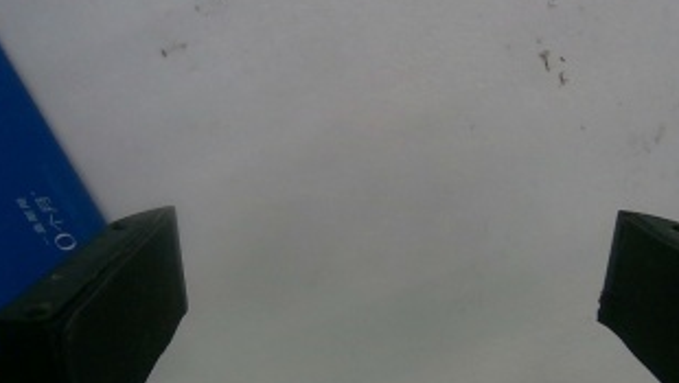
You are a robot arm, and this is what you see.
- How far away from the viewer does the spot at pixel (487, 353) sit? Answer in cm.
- around 20.8 cm
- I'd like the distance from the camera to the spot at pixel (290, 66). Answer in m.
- around 0.182 m
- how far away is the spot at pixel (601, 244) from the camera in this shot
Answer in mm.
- around 195 mm
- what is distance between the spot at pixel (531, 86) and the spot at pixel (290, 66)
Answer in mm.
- around 92 mm
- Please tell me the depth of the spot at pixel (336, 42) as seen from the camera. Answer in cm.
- around 17.9 cm
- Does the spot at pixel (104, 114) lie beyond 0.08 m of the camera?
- yes
